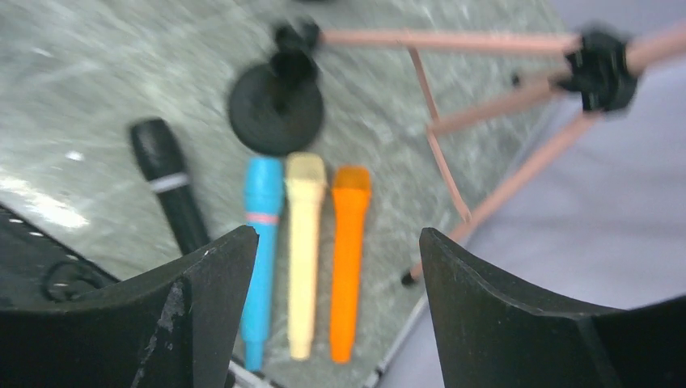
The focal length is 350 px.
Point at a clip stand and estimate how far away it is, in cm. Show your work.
Location: (275, 108)
Edge pixels: (230, 92), (318, 88)
Apparent size = sqrt((318 - 230)^2 + (92 - 88)^2) = 88 px
Actual size: about 10.1 cm
Distance = focal length * actual size / apparent size = 350 * 10.1 / 88 = 40.2 cm
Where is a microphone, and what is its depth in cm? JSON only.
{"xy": [158, 153], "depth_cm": 34.2}
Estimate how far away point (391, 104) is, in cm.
47.4
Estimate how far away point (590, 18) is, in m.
0.56
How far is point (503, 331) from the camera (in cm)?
6.9
